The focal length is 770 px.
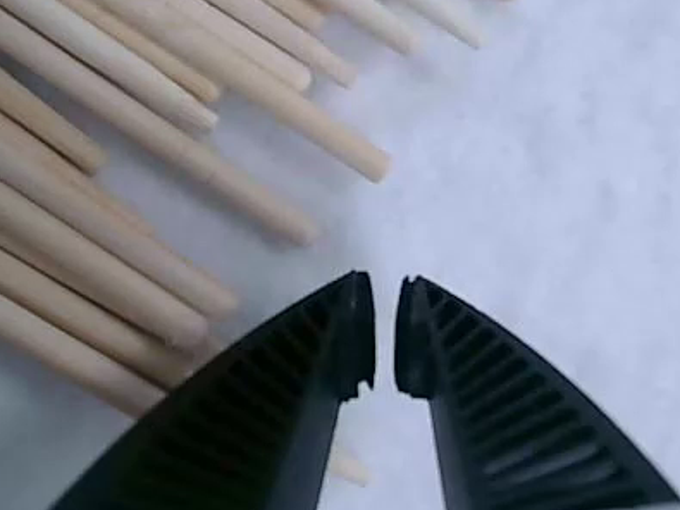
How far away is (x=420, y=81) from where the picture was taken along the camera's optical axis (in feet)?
0.477

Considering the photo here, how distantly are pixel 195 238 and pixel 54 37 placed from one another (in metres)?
0.039

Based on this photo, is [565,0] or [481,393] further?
[565,0]

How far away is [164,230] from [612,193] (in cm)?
8.6

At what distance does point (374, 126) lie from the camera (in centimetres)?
14.4

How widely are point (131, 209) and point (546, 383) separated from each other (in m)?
0.075

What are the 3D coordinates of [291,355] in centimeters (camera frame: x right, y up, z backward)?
(-0.7, -1.4, -11.5)

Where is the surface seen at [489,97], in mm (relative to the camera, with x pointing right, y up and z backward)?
(29, 31, -148)

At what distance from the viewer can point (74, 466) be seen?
5.25 inches

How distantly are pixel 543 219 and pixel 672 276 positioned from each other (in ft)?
0.100

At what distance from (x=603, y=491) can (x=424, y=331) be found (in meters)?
0.041

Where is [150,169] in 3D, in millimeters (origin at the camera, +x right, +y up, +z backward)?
(-32, 15, -137)

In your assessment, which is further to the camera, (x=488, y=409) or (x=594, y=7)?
(x=594, y=7)

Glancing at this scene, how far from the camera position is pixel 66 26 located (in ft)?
0.423

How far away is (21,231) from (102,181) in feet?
0.048

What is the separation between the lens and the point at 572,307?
0.149 m

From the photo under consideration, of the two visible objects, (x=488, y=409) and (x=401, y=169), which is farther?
(x=401, y=169)

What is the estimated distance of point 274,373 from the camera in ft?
0.365

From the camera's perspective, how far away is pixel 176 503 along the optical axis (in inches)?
3.50

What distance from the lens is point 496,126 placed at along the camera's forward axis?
0.148 metres

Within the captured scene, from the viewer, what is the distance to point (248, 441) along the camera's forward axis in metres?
0.098
